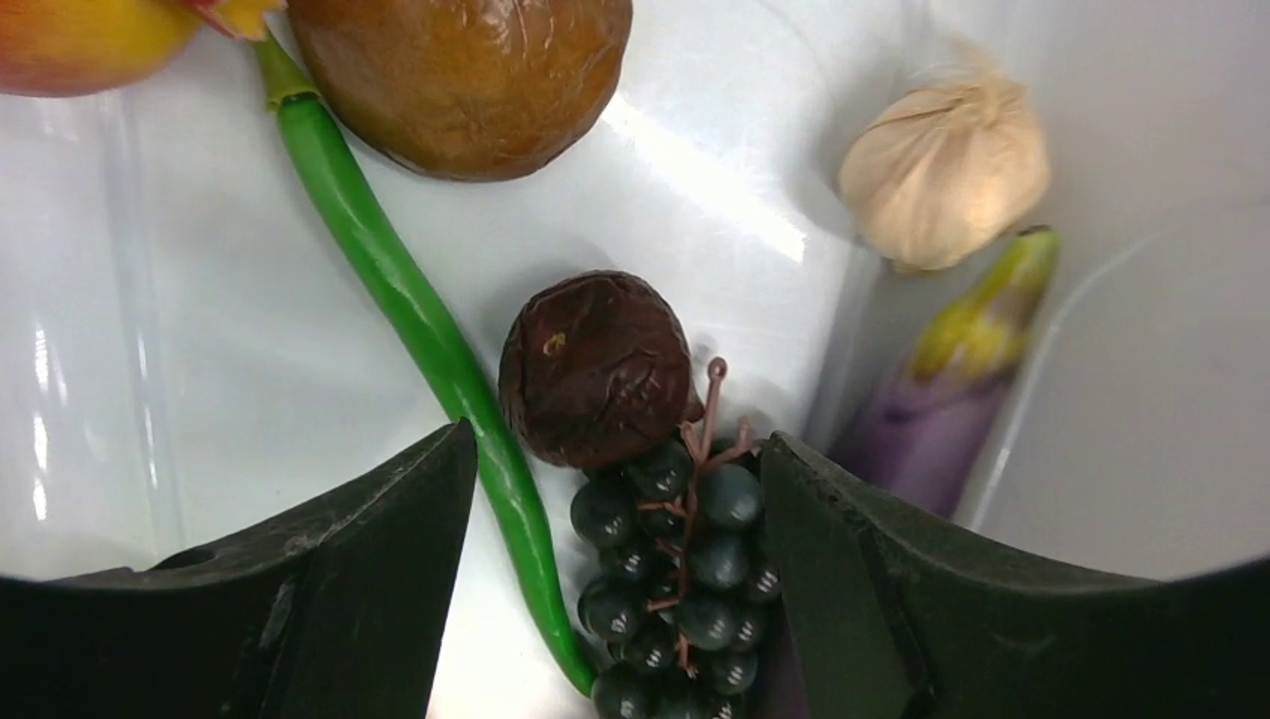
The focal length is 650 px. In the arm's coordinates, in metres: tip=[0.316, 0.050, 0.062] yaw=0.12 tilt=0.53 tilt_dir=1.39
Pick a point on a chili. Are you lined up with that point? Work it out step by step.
Chili: at (324, 161)
Going straight down, the gripper lands at: (613, 442)
Gap right in the image ~ -0.062 m
Gap up in the image ~ 0.063 m
Image right, in the arm's axes = (cos(yaw), sin(yaw)) = (cos(0.12), sin(0.12)) = (0.993, 0.120)
Image up, in the arm's axes = (-sin(yaw), cos(yaw)) = (-0.120, 0.993)
Move = gap right * image right + gap up * image up = -0.062 * (0.993, 0.120) + 0.063 * (-0.120, 0.993) = (-0.069, 0.055) m
Target = tip + move = (0.316, 0.050) + (-0.069, 0.055) = (0.247, 0.105) m
Distance to move = sqrt((-0.069)**2 + 0.055**2) = 0.088 m
Lined up (within 0.02 m)? 0.088 >= 0.02, so no
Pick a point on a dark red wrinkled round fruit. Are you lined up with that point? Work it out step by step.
Dark red wrinkled round fruit: at (596, 397)
Going straight down, the gripper lands at: (613, 442)
Gap right in the image ~ -0.005 m
Gap up in the image ~ 0.013 m
Image right, in the arm's axes = (cos(yaw), sin(yaw)) = (cos(0.12), sin(0.12)) = (0.993, 0.120)
Image up, in the arm's axes = (-sin(yaw), cos(yaw)) = (-0.120, 0.993)
Move = gap right * image right + gap up * image up = -0.005 * (0.993, 0.120) + 0.013 * (-0.120, 0.993) = (-0.007, 0.012) m
Target = tip + move = (0.316, 0.050) + (-0.007, 0.012) = (0.309, 0.062) m
Distance to move = sqrt((-0.007)**2 + 0.012**2) = 0.014 m
Lined up (within 0.02 m)? 0.014 < 0.02, so yes
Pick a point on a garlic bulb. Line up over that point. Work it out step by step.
Garlic bulb: at (945, 165)
Going straight down, the gripper lands at: (613, 442)
Gap right in the image ~ 0.075 m
Gap up in the image ~ 0.061 m
Image right, in the arm's axes = (cos(yaw), sin(yaw)) = (cos(0.12), sin(0.12)) = (0.993, 0.120)
Image up, in the arm's axes = (-sin(yaw), cos(yaw)) = (-0.120, 0.993)
Move = gap right * image right + gap up * image up = 0.075 * (0.993, 0.120) + 0.061 * (-0.120, 0.993) = (0.067, 0.070) m
Target = tip + move = (0.316, 0.050) + (0.067, 0.070) = (0.383, 0.120) m
Distance to move = sqrt(0.067**2 + 0.070**2) = 0.097 m
Lined up before the move (within 0.02 m)? 0.097 >= 0.02, so no
